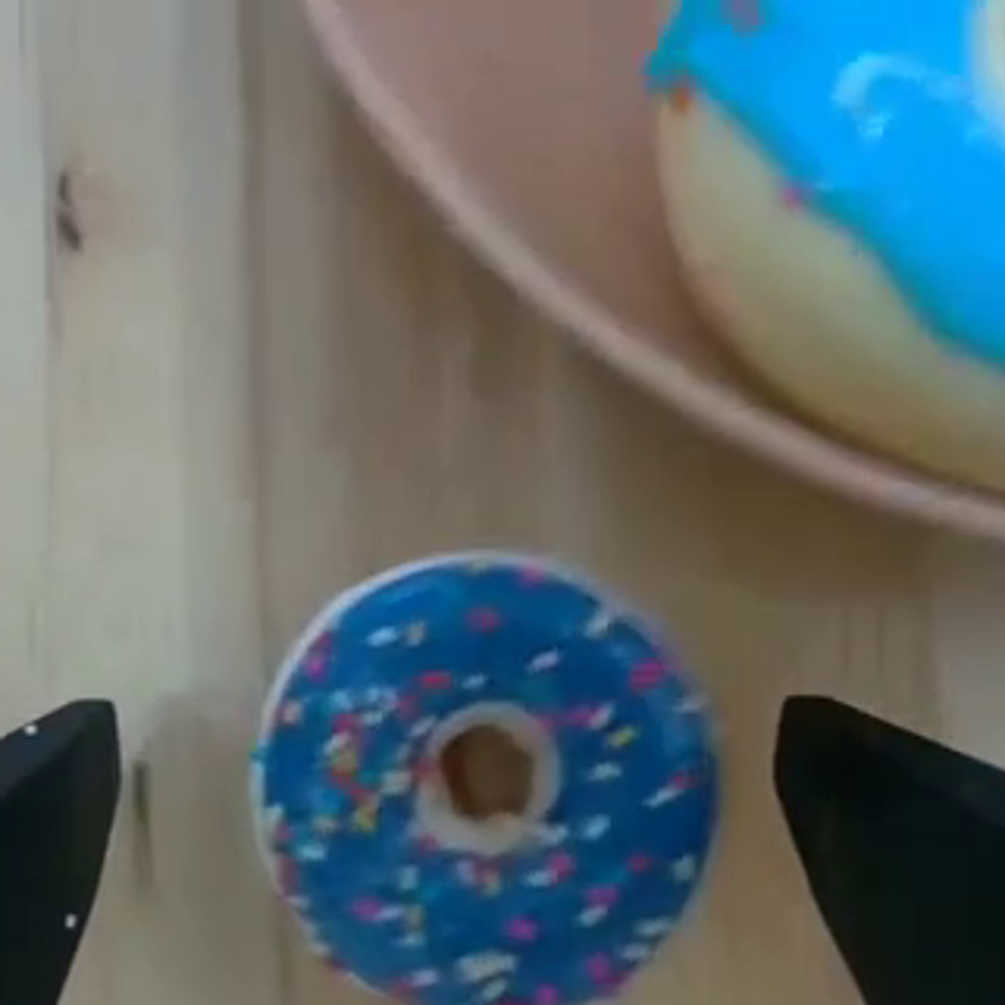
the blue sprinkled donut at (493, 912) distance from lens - 0.097 meters
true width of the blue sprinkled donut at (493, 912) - 0.045 meters
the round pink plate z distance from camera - 0.123 meters
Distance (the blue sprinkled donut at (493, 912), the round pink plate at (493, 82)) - 0.096 meters
